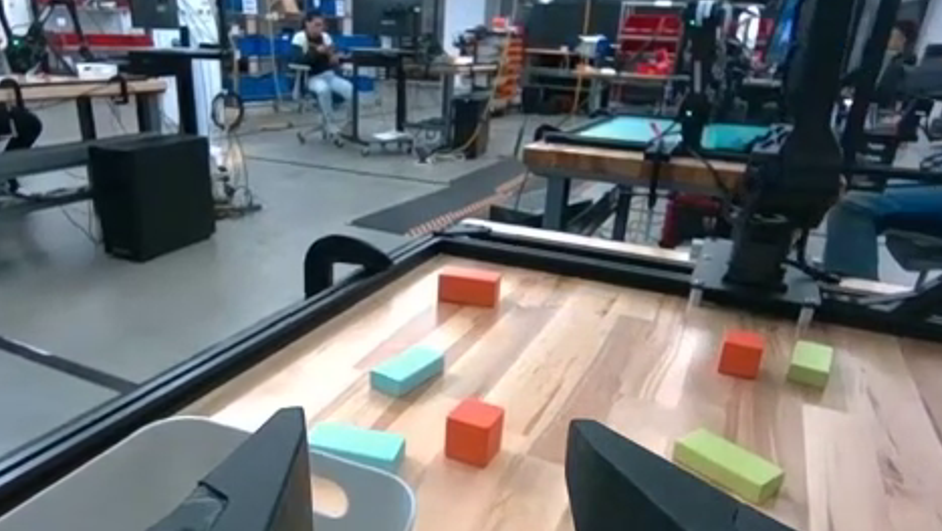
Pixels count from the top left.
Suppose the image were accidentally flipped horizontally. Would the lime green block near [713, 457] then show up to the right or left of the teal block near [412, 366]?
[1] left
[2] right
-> 1
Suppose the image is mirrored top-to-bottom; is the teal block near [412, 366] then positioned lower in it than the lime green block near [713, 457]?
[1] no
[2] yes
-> 2
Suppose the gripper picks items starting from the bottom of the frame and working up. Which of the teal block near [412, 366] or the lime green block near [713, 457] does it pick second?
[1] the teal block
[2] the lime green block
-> 1
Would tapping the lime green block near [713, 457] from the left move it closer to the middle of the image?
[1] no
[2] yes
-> 1
